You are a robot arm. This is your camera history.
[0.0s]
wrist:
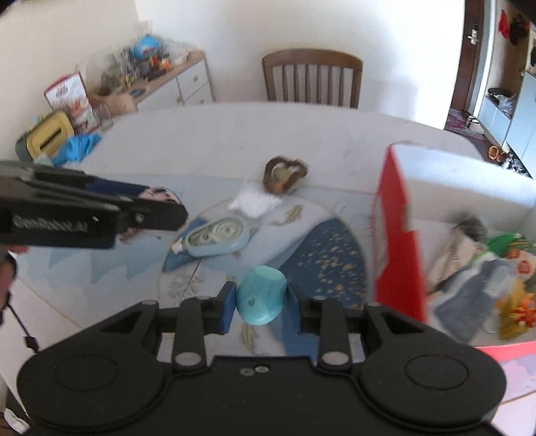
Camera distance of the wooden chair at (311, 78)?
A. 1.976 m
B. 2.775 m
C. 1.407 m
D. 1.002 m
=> D
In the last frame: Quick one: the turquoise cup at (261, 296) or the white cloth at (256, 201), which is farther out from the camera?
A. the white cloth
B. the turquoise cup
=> A
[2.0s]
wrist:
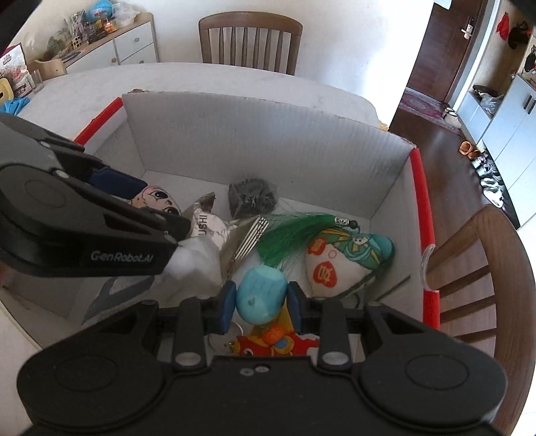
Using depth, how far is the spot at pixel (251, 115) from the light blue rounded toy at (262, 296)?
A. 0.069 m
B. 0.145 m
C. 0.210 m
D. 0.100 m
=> B
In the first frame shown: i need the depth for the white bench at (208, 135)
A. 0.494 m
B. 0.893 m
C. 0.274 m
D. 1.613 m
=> A
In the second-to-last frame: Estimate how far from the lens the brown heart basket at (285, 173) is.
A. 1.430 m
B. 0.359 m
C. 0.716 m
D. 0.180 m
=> B
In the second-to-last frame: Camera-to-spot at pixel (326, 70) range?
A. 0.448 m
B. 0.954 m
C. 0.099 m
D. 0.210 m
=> B
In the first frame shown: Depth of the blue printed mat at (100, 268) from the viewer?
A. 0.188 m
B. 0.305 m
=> B
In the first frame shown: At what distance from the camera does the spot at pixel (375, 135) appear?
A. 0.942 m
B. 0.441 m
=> B
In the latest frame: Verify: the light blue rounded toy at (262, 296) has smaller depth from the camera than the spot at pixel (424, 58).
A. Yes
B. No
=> A
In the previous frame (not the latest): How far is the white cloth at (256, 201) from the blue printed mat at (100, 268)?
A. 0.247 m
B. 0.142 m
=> A
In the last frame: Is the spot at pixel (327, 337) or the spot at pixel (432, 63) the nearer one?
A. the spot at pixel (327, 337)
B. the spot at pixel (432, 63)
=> A
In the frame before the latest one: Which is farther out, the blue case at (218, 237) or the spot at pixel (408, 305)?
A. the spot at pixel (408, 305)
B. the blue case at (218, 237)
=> B
